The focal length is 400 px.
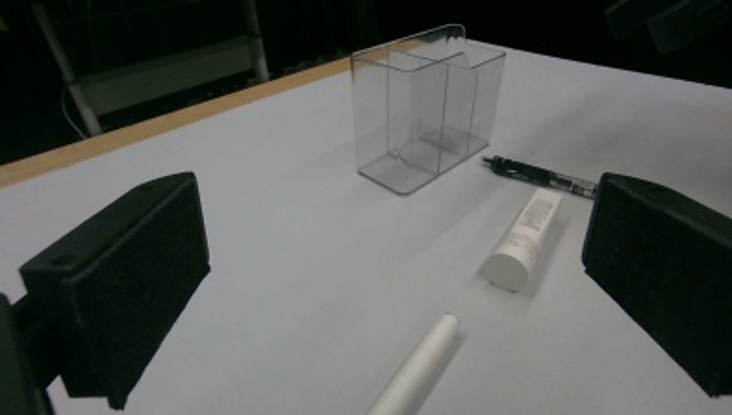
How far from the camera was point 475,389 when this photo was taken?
0.19 m

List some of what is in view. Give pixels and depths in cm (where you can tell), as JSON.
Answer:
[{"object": "short white tube", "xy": [525, 236], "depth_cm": 24.5}, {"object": "black pen", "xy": [538, 178], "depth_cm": 32.7}, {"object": "thin white stick", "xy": [419, 373], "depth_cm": 19.2}, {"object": "clear plastic organiser", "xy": [429, 108]}]

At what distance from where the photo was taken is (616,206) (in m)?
0.08

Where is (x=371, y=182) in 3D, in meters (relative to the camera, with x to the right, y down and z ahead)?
(0.005, -0.021, 0.344)

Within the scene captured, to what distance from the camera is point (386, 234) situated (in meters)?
0.29

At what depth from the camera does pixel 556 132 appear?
1.320 feet

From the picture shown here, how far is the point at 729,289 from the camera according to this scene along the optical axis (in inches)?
2.38

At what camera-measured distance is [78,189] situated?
0.35 m

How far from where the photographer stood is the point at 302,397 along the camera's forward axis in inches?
7.61

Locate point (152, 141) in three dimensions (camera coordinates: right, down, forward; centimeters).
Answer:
(-22.4, -6.9, 42.2)

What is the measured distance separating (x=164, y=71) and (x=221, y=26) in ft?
1.24

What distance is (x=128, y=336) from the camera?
0.208ft

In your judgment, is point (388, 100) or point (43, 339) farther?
point (388, 100)

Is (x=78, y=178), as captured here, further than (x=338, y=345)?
Yes

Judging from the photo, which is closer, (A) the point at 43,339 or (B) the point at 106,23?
(A) the point at 43,339

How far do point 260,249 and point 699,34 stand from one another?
0.30m

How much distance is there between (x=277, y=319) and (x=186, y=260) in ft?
0.53

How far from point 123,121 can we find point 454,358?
1.90 m
